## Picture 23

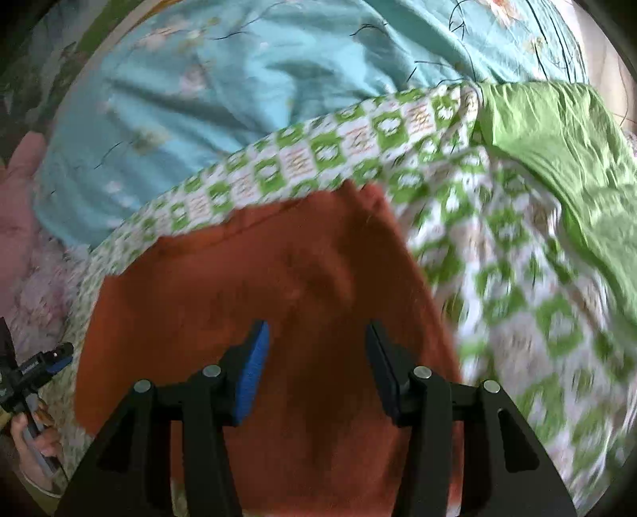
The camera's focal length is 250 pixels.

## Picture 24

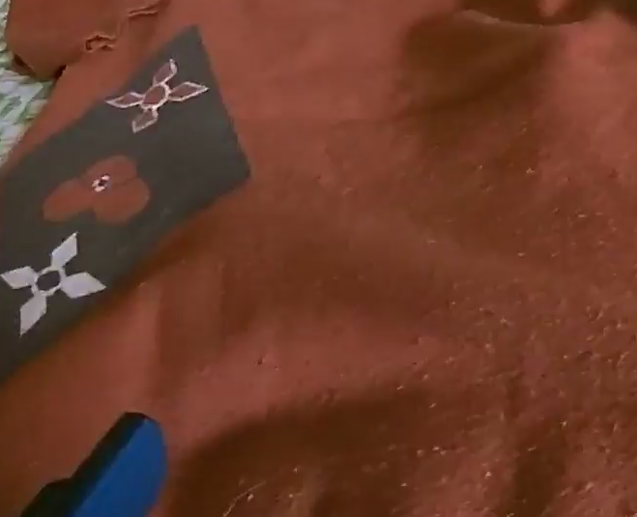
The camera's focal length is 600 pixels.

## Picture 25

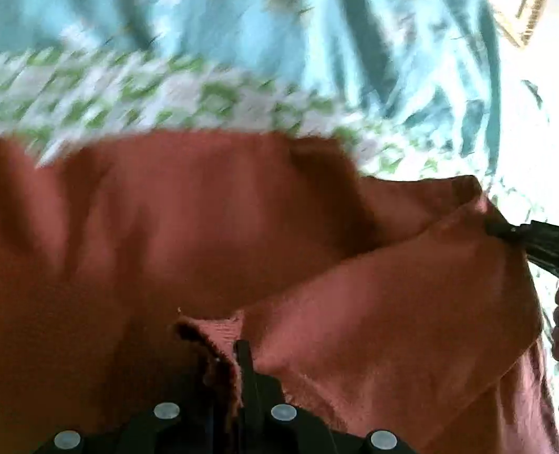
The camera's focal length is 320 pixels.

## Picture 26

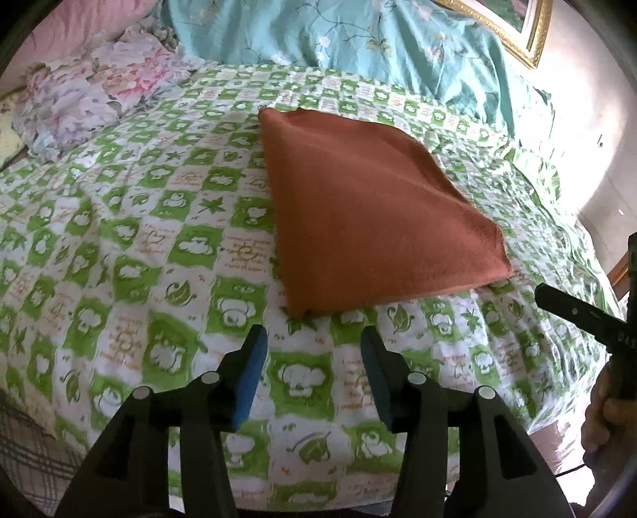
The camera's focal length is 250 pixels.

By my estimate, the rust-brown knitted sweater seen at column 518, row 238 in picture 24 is 18.7 cm from the camera.
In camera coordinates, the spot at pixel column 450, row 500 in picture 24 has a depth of 14.6 cm.
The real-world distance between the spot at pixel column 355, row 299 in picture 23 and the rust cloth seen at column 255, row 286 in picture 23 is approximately 10.8 cm.
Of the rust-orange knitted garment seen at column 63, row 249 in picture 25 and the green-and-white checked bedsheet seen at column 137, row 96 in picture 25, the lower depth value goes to the rust-orange knitted garment.
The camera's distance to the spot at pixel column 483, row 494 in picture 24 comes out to 14.5 cm.
